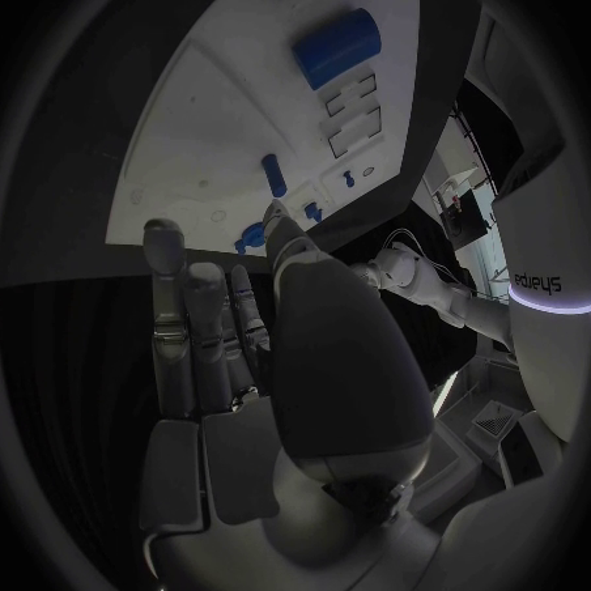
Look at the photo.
The spot at column 232, row 260 is how far from the camera?
1: 54.7 cm
2: 37.8 cm
2: 37.8 cm
From this vantage point, how far off is the board at column 217, row 148?
1: 50.1 cm
2: 12.3 cm
3: 24.8 cm
4: 6.1 cm
2: 12.3 cm
Need depth of the spot at column 181, row 153 from the camera.
1: 4.6 cm
2: 7.0 cm
3: 10.6 cm
3: 10.6 cm
The board at column 217, row 148 is how far from the spot at column 335, row 198?
1: 71.7 cm
2: 42.4 cm
3: 25.1 cm
3: 25.1 cm
From where this photo was taken, how far away is the spot at column 293, row 156?
1: 154.3 cm
2: 17.9 cm
3: 36.7 cm
4: 75.2 cm
2: 17.9 cm
Work out whether the spot at column 335, row 198 or the spot at column 392, row 143 is the more distant one.
1: the spot at column 335, row 198
2: the spot at column 392, row 143
1: the spot at column 335, row 198
